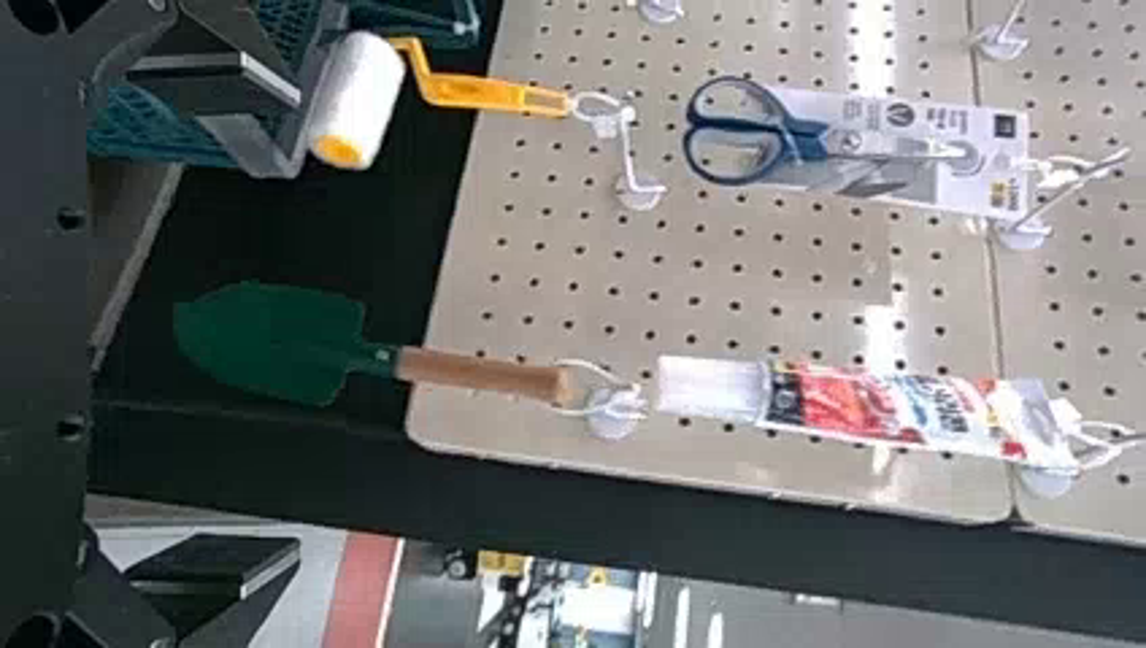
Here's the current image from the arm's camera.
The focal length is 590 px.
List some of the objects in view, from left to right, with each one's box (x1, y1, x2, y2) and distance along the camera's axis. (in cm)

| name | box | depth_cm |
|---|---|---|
| teal plastic basket | [86, 0, 481, 167] | 42.3 |
| paint roller | [308, 32, 405, 170] | 35.8 |
| beige pegboard | [408, 0, 1011, 524] | 43.0 |
| blue scissors | [684, 76, 968, 186] | 36.5 |
| white pegboard hook | [970, 0, 1030, 62] | 48.0 |
| beige pegboard | [978, 0, 1146, 543] | 41.2 |

